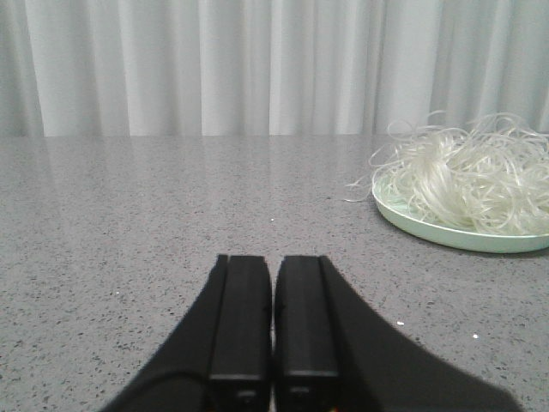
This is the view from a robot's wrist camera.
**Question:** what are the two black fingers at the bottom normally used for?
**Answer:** gripping and picking things up

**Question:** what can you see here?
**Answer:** a plate of thin pale strands, a speckled grey surface, a white ridged backdrop and black gripper fingers

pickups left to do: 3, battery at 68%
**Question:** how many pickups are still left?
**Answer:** there are 3 pickups left.

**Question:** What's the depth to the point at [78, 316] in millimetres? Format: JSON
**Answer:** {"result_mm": 272}

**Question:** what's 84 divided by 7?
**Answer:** 12

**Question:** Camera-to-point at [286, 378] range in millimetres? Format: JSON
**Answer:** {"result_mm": 74}

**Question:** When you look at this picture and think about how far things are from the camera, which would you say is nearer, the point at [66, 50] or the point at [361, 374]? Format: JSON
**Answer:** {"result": "point at [361, 374]"}

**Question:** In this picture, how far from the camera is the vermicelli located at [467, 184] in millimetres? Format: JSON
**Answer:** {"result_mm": 362}

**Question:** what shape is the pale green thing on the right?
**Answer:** round

